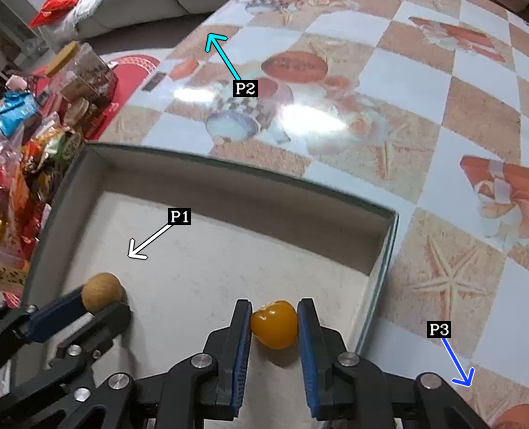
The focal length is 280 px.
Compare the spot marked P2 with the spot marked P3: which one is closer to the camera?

The spot marked P3 is nearer.

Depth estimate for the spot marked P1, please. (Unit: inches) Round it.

6 inches.

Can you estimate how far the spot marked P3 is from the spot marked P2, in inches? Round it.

approx 14 inches

